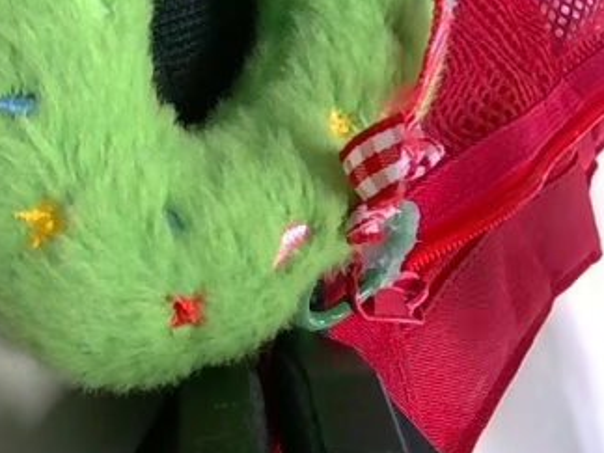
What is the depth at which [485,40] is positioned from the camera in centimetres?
12.3

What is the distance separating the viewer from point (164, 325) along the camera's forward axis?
2.76 inches

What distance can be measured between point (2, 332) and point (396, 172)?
0.147 ft

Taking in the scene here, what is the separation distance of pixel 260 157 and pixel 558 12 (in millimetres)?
90

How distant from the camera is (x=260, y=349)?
8.3 centimetres

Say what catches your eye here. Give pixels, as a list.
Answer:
- fuzzy green ring toy [170, 92]

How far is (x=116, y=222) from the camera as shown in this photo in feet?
0.215

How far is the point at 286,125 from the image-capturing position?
0.082 meters

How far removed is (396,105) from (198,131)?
22mm

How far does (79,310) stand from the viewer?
0.216ft

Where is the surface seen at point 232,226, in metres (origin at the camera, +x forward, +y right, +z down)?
(0.075, -0.007, 0.000)

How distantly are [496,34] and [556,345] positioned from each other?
0.141 metres

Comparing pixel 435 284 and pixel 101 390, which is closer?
pixel 101 390

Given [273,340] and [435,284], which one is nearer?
[273,340]

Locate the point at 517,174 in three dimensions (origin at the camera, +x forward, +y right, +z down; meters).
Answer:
(0.125, 0.034, -0.008)

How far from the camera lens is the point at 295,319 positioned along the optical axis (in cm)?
8.6

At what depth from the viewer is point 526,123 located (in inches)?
5.04
